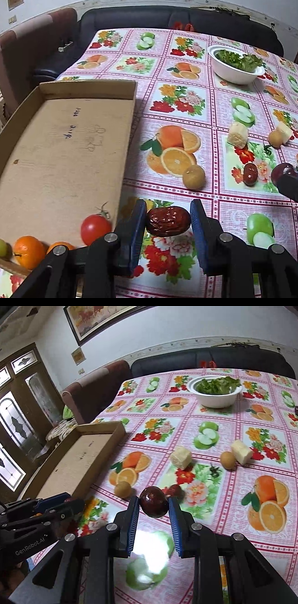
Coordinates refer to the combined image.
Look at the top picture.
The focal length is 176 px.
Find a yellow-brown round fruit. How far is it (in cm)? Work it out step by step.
Pixel: (193, 177)
Edge pixels: (185, 187), (203, 170)
Size in the image = √((203 - 185)² + (187 - 170)²) = 25 px
Physical size ≈ 2.8 cm
Depth = focal length × physical size / size in the image = 176 × 2.8 / 25 = 19.7 cm
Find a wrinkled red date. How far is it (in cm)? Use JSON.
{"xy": [167, 220], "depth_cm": 12.0}
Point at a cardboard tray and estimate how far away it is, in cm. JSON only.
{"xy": [62, 149], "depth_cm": 21.3}
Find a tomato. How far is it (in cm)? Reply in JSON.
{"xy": [95, 229], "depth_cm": 13.5}
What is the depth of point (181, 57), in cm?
41.4
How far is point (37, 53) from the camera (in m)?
0.87
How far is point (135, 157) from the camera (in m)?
0.23
